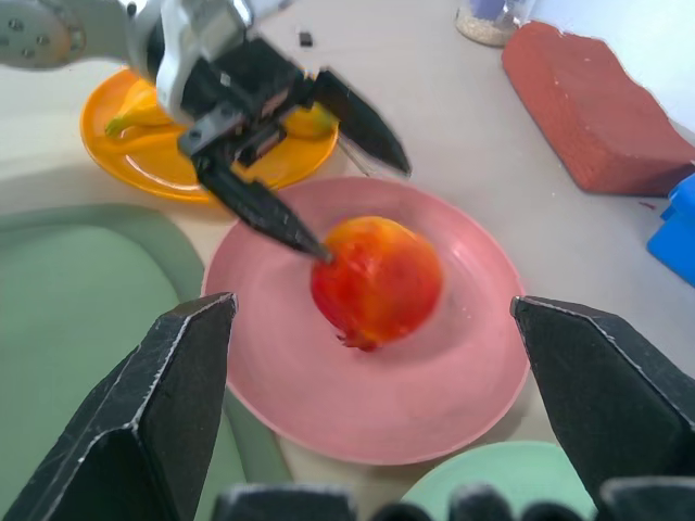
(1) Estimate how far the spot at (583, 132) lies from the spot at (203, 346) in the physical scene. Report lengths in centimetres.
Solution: Approx. 40.3 cm.
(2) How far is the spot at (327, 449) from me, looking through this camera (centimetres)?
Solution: Approx. 19.5 cm.
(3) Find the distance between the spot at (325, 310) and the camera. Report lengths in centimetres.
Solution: Approx. 23.5 cm.
